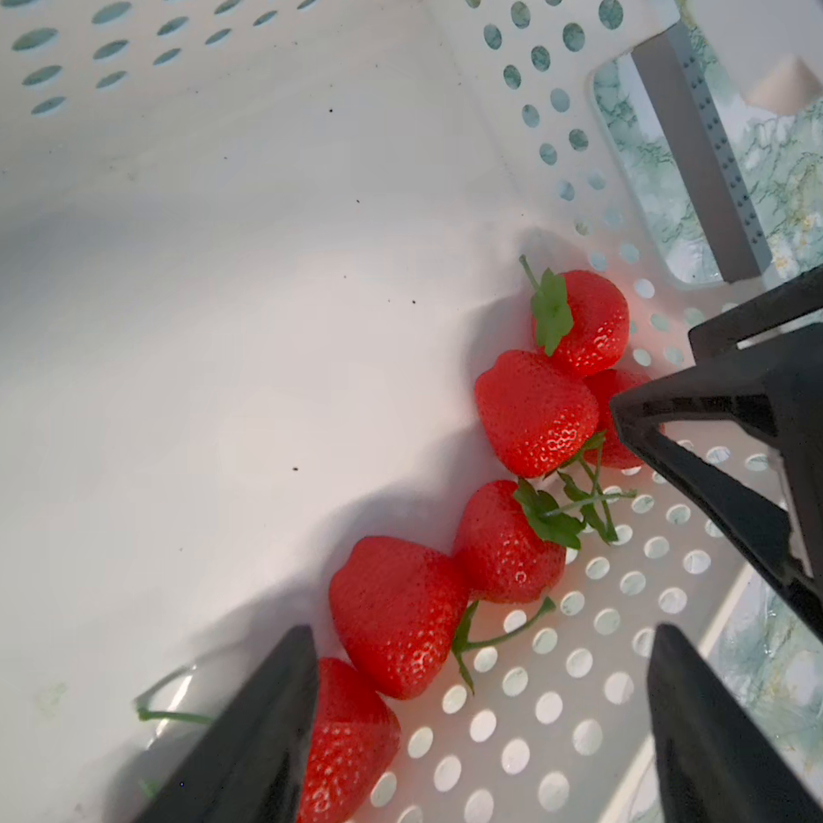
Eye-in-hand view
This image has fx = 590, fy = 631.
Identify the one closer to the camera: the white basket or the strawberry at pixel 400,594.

the white basket

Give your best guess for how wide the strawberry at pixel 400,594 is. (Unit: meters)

0.040 metres

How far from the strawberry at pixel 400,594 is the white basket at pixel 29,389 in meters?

0.114 metres

